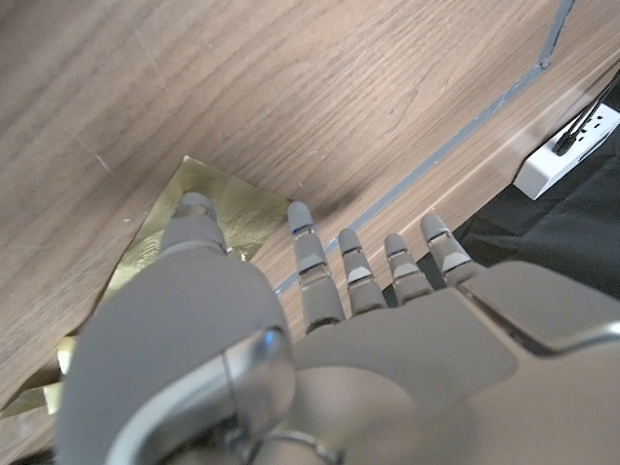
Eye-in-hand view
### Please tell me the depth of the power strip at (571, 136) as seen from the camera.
About 39.4 centimeters

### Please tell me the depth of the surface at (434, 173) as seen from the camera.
About 29.2 centimeters

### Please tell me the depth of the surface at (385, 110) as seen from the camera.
About 18.6 centimeters

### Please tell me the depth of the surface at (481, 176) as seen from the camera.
About 37.9 centimeters

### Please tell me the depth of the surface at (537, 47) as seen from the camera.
About 23.5 centimeters

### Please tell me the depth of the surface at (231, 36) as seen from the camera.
About 11.3 centimeters

